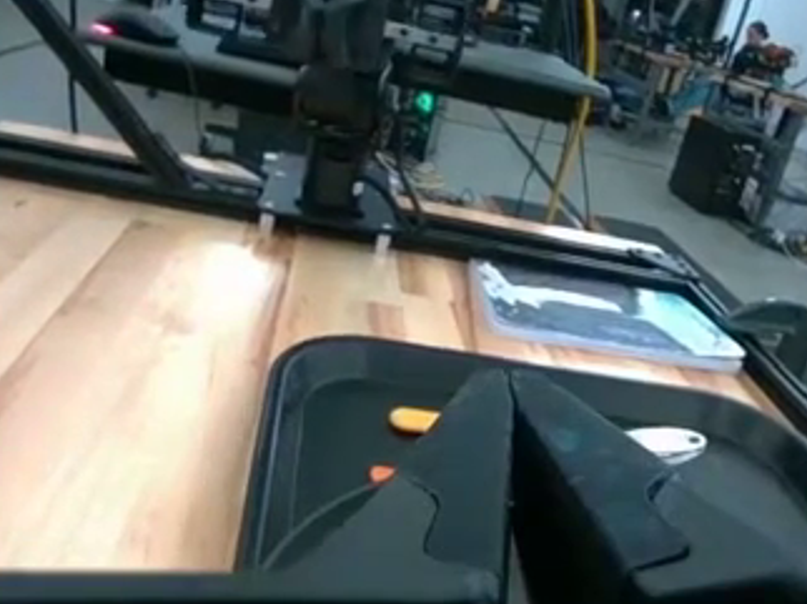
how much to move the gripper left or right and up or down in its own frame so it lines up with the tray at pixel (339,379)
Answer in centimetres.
Move 7.6 cm to the left and 20.4 cm down.

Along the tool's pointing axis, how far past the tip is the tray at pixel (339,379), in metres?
Estimated 0.375 m.

